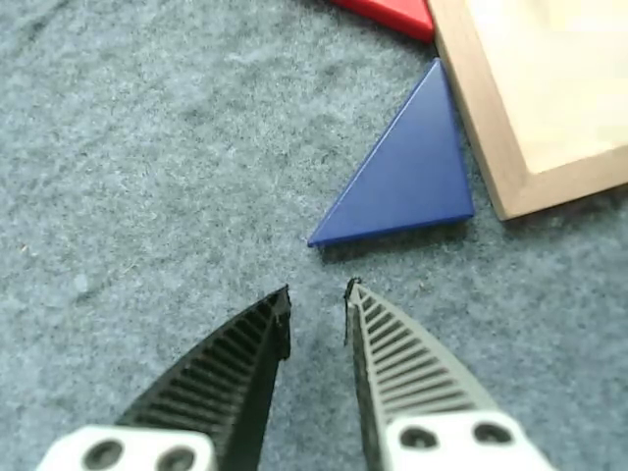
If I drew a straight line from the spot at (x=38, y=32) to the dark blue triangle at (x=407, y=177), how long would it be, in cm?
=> about 14.0 centimeters
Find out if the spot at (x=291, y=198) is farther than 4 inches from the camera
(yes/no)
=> yes
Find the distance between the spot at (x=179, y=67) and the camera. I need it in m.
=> about 0.148 meters
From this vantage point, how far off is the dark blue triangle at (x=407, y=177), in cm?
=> about 12.6 centimeters
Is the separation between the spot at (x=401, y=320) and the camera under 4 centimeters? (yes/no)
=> no
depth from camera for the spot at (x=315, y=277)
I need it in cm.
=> about 13.7 centimeters
